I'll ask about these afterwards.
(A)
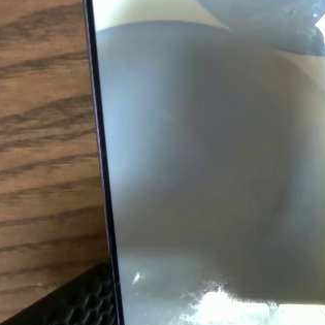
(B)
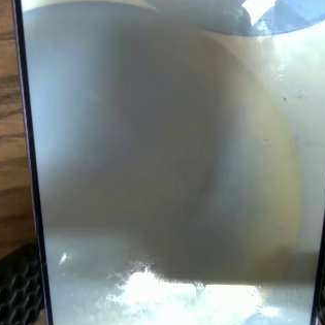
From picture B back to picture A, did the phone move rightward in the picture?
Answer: yes
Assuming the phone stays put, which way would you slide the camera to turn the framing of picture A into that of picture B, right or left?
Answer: right
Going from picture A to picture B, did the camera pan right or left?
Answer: right
